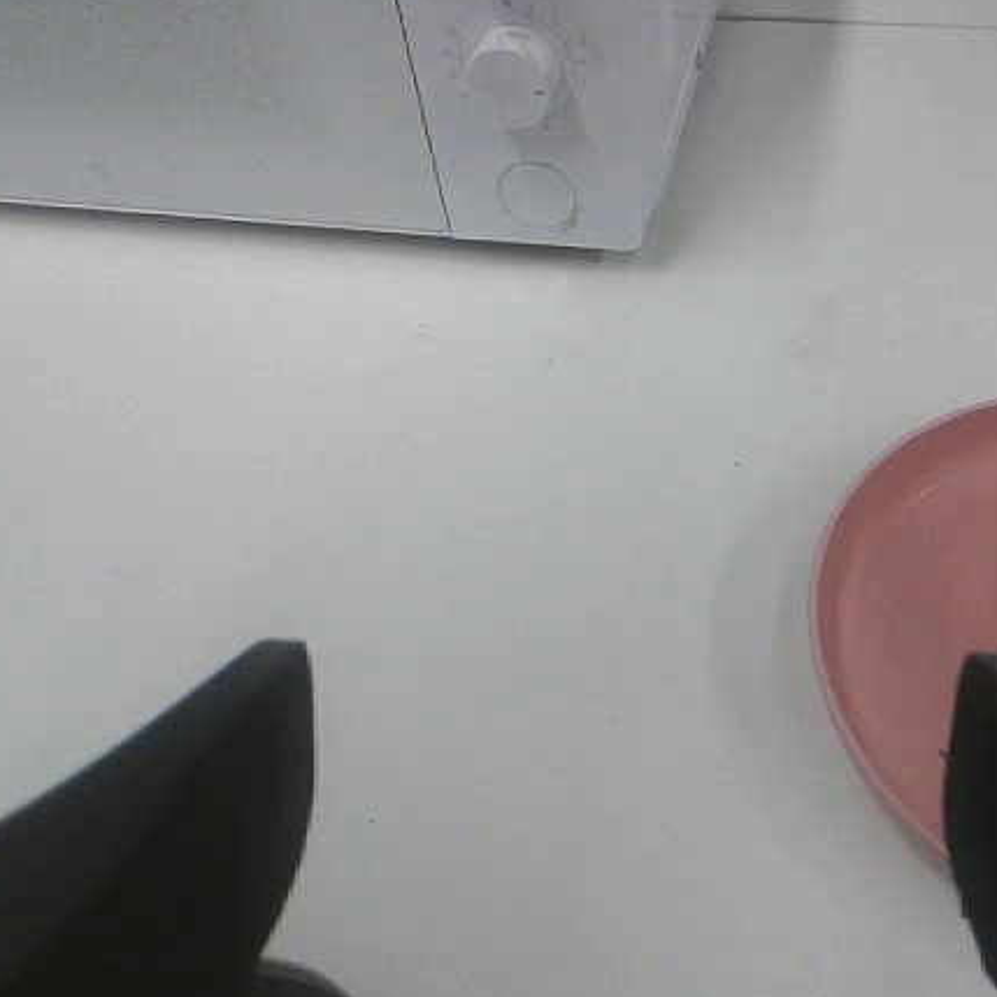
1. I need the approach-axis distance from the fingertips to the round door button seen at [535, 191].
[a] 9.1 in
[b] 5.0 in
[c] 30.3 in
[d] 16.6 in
d
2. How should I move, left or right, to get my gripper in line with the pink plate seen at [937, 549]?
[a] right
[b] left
a
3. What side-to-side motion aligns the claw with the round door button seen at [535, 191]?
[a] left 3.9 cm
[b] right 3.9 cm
a
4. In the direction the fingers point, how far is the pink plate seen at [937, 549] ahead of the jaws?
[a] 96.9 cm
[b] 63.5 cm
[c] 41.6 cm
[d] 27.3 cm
d
